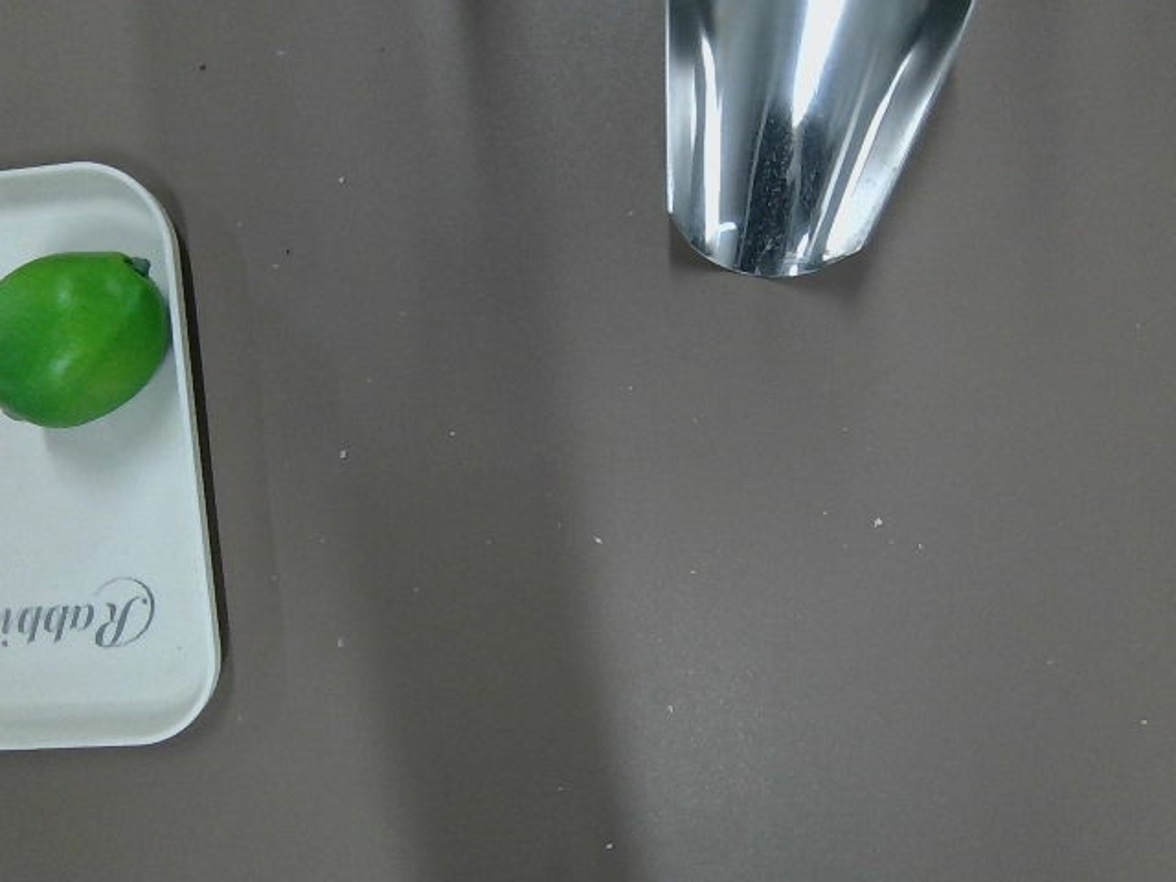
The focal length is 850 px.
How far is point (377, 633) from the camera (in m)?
0.334
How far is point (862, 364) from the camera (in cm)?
31.2
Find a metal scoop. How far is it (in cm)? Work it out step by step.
Pixel: (811, 131)
Endpoints: (666, 139), (917, 139)
Size in pixels = 917 - 666 = 251 px
True size ≈ 8.3 cm
Depth = focal length × true size / size in pixels = 850 × 8.3 / 251 = 28.1 cm
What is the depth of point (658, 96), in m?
0.311
